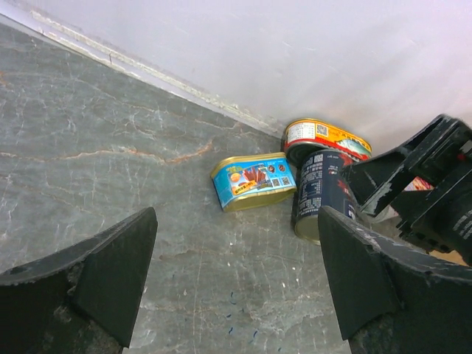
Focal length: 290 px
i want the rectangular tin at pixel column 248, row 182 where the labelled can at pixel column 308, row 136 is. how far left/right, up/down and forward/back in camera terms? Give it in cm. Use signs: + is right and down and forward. [+8.5, -6.3, +6.9]
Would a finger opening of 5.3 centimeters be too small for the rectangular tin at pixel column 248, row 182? yep
